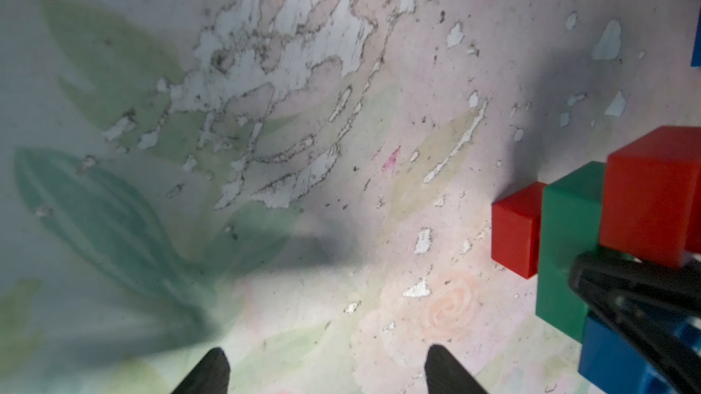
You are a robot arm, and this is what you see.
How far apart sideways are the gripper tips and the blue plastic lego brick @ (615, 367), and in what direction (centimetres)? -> right 11.7
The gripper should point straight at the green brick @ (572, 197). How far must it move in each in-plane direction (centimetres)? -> right 9.6 and up 3.3
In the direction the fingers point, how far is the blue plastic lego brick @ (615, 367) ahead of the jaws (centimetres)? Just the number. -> 1.1
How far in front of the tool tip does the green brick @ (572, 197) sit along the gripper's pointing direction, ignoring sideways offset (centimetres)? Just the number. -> 3.7
